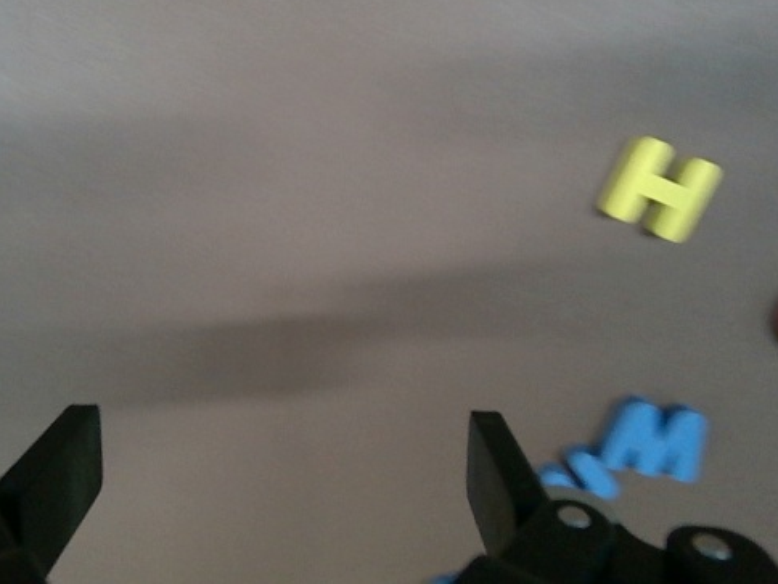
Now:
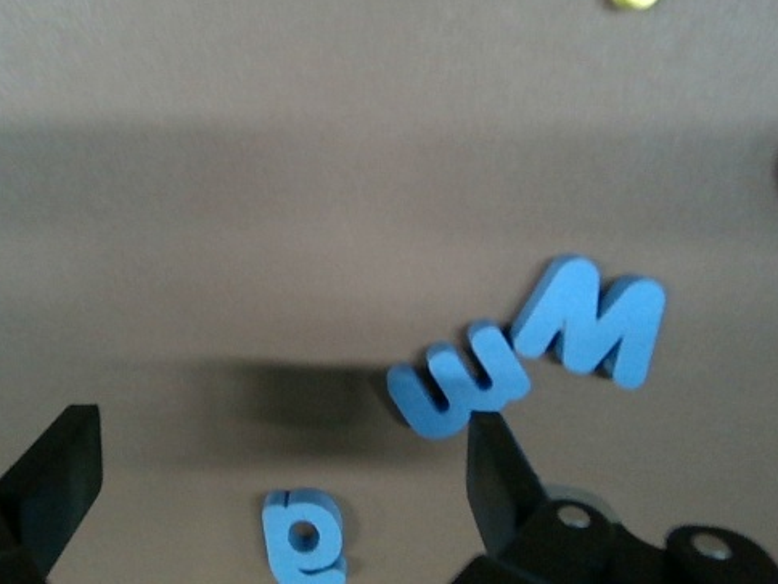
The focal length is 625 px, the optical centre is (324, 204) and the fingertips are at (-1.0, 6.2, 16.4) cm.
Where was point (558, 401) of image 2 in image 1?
[640, 497]
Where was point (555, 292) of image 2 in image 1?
[626, 423]
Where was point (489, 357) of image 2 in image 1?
[584, 471]
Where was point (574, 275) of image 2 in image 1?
[640, 414]
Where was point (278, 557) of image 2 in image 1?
out of view
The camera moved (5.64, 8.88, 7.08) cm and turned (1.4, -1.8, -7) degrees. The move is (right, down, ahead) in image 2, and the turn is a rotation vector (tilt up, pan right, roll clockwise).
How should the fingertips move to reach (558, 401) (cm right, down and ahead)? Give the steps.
In image 1: (640, 497)
Lens distortion: small
Corrected for the turn = (640, 497) rotated by (-1.4, 1.8, 7) degrees = (629, 559)
Shift in y = 559 - 401 = 158 px
Pixels from centre = 559 - 204 = 355 px
Depth = (focal length · move down - pixels from centre · move ahead) / shift = (625 · 8.88 - 355 · 7.08) / 158 = (5550 - 2513.4) / 158 = 3036.6 / 158 = 19.2 cm
Right of the camera = (x - centre x) · depth / focal length = (558 - 324) · 19.2 / 625 = 7.2 cm
Down from the camera = (y - centre y) · depth / focal length = (401 - 204) · 19.2 / 625 = 6.1 cm
Offset = (right, down, depth) - fingertips = (7.2, 6.1, 19.2) - (-1.0, 6.2, 16.4) = (8.2, -0.1, 2.8) cm
Between the fingers? no
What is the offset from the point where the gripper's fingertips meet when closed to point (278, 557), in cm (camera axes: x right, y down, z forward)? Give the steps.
In image 1: out of view, so can't triangulate
Depth by eye ≈ 19.0 cm
Right of the camera = (x - centre x) · depth / focal length = (278 - 324) · 19.0 / 625 = -1.4 cm
Down from the camera = (y - centre y) · depth / focal length = (557 - 204) · 19.0 / 625 = 10.7 cm
Offset = (right, down, depth) - fingertips = (-1.4, 10.7, 19.0) - (-1.0, 6.2, 16.4) = (-0.4, 4.5, 2.6) cm
Between the fingers? no
